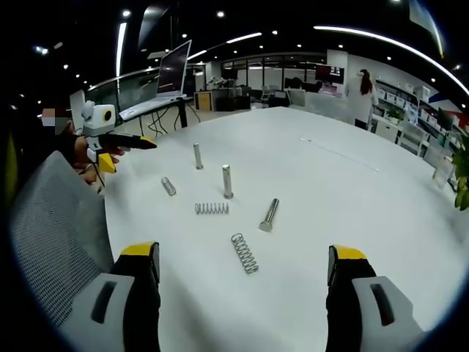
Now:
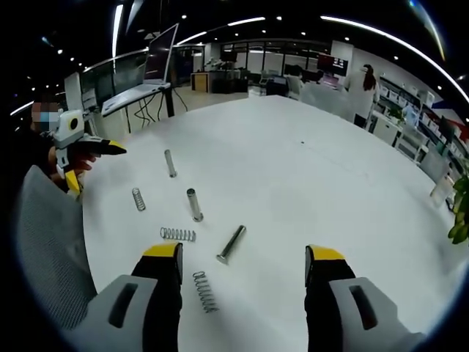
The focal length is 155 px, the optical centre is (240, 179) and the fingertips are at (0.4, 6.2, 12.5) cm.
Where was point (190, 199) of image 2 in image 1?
[224, 175]
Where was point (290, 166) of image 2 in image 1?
[303, 158]
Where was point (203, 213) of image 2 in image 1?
[232, 193]
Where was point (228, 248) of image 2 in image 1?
[271, 216]
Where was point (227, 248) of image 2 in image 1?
[271, 215]
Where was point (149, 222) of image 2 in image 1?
[181, 203]
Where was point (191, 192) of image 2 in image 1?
[226, 167]
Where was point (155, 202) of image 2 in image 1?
[185, 188]
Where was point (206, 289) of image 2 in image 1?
[245, 250]
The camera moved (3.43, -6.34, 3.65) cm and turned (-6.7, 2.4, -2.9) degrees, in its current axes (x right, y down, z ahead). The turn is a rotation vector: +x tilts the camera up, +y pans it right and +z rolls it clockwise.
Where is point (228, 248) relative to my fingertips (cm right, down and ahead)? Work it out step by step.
Same point in image 1: (271, 216)
Lens distortion: too large to triangulate
Estimated depth ≈ 18.8 cm
Right of the camera ≈ -1.6 cm
Down from the camera ≈ 9.1 cm
From the fingertips = (right, down, depth) - fingertips = (-1.6, 9.1, 18.8) - (0.4, 6.2, 12.5) = (-2.0, 2.9, 6.3) cm
Is that point where the fingertips would close? no
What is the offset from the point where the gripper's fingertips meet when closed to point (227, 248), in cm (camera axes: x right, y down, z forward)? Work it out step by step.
Same point in image 1: (271, 215)
Lens distortion: too large to triangulate
Estimated depth ≈ 18.9 cm
Right of the camera ≈ -1.7 cm
Down from the camera ≈ 9.1 cm
From the fingertips = (right, down, depth) - fingertips = (-1.7, 9.1, 18.9) - (0.4, 6.2, 12.5) = (-2.1, 2.9, 6.4) cm
Is that point where the fingertips would close? no
